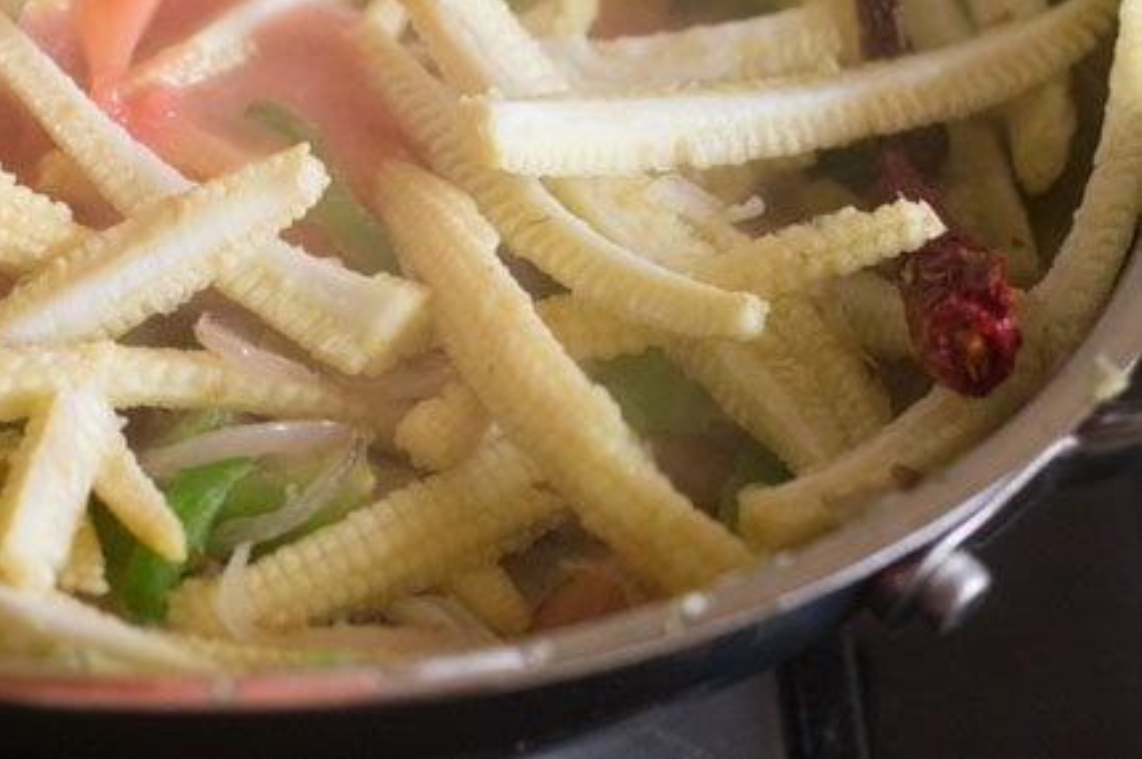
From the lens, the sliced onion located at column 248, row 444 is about 0.470 m away.
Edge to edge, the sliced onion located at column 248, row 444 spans 0.005 m.
